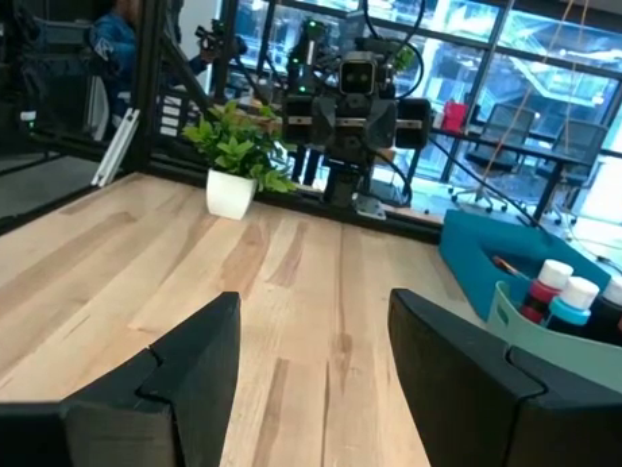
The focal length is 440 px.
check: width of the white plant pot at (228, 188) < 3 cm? no
